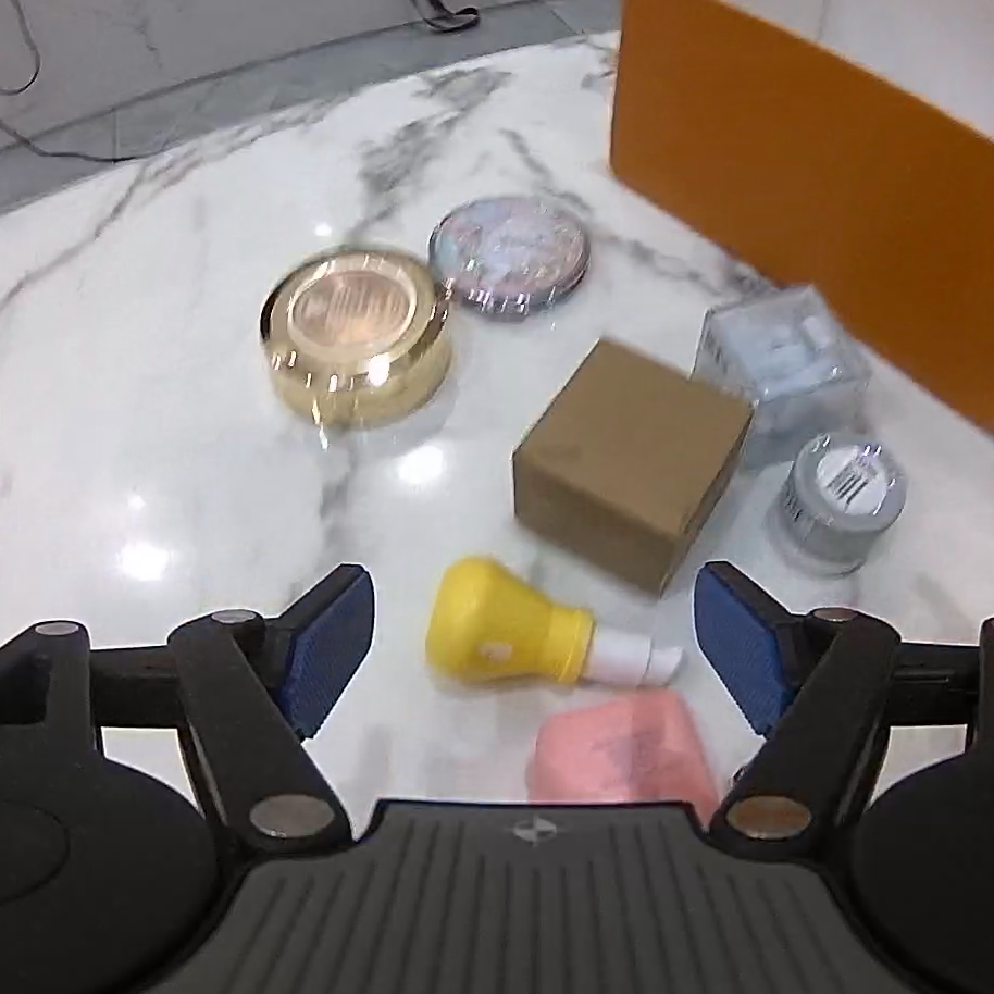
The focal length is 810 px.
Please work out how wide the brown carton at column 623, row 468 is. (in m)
about 0.059 m
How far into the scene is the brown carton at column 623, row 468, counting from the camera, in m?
about 0.240 m
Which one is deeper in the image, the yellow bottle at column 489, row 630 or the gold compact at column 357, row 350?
the gold compact
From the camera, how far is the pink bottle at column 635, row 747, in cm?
about 19.1 cm
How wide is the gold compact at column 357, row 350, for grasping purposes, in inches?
about 2.7 in
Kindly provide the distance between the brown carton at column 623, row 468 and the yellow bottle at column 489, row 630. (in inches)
about 2.4 in
